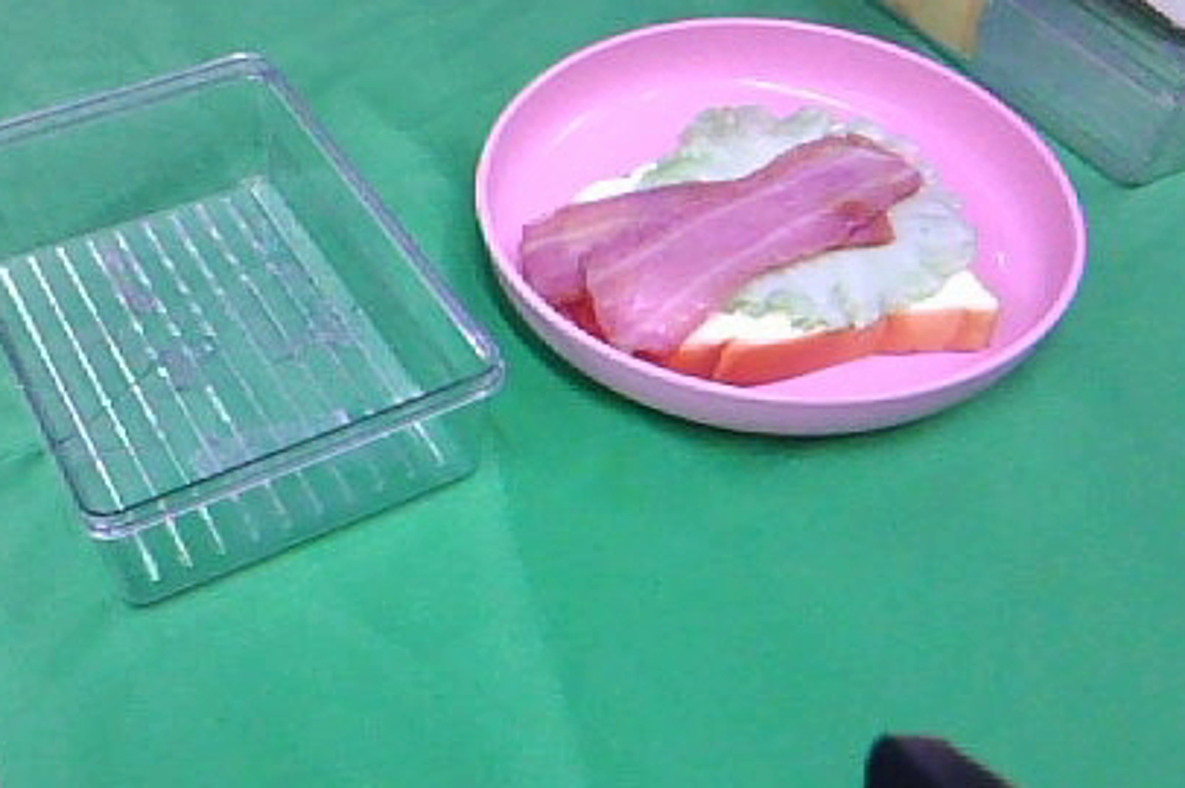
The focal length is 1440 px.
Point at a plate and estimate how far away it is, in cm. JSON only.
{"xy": [614, 106], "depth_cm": 57.4}
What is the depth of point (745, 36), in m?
0.577
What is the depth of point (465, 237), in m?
0.544
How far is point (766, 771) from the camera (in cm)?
39.7
